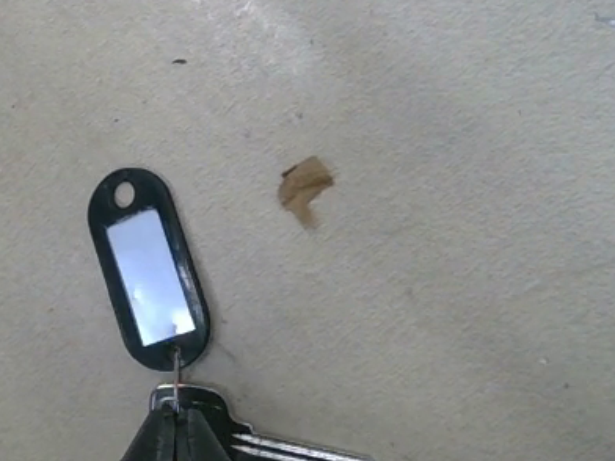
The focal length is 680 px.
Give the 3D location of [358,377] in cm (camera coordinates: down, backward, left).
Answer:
(3.1, -14.8, -1.0)

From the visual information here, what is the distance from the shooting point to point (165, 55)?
158 millimetres

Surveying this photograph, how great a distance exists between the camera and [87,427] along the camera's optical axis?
160 millimetres

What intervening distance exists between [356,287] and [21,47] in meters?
0.102

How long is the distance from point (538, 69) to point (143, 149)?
8.4 cm

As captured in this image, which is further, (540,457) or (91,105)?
(91,105)

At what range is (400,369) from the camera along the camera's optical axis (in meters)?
0.146

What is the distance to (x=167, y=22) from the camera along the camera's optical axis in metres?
0.158

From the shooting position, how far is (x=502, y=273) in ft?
0.470

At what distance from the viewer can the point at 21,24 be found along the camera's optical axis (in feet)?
0.543

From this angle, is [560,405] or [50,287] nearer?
[560,405]

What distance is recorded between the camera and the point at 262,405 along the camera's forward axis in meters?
0.152

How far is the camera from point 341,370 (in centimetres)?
14.9

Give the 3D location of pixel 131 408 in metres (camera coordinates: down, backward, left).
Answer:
(0.043, -0.158, 0.043)

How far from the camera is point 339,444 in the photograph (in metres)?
0.148

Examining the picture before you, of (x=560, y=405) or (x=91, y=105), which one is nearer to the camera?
(x=560, y=405)

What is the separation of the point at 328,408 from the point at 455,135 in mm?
63

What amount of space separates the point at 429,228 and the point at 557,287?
2.7cm

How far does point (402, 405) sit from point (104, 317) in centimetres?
7.2

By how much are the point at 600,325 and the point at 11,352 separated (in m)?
0.134

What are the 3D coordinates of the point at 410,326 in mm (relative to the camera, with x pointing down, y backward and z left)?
(20, -146, -21)
